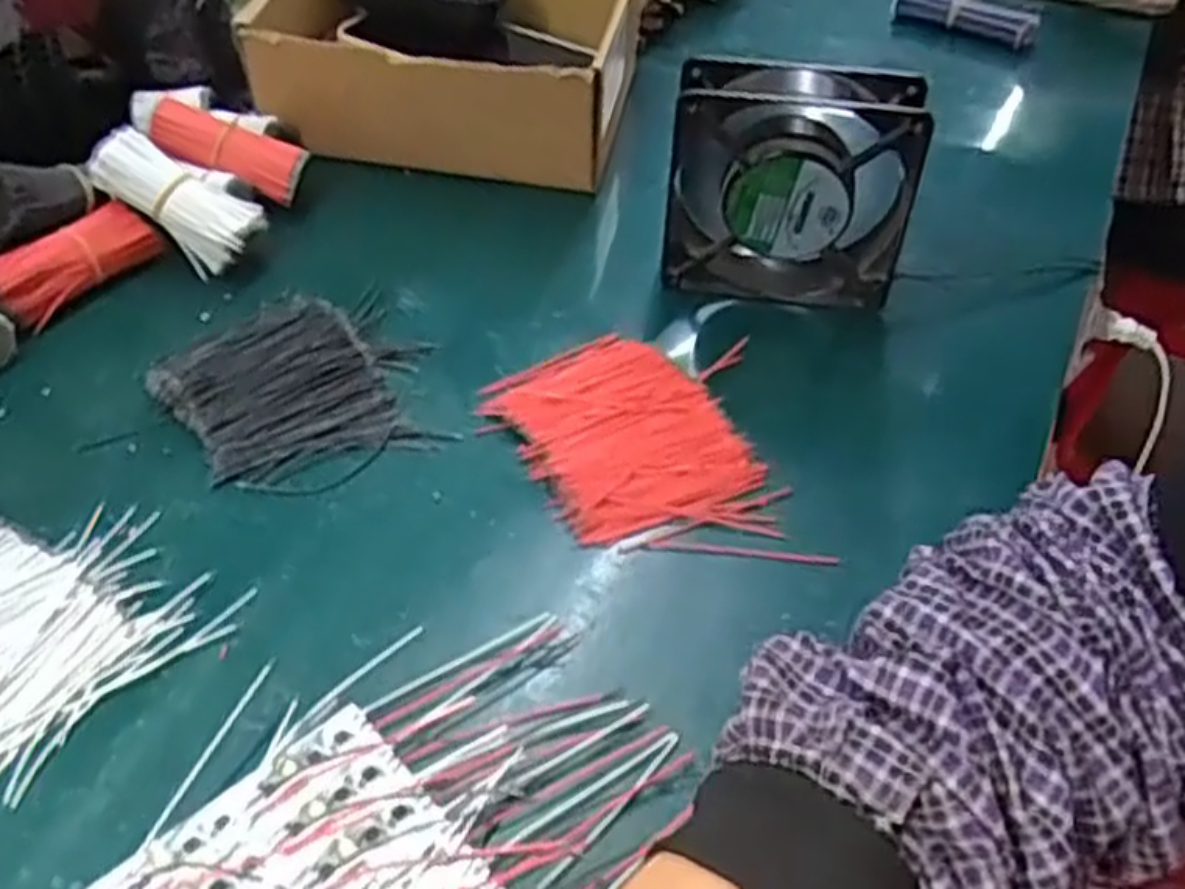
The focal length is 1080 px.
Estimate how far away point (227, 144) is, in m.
0.617
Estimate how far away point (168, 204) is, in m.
0.571
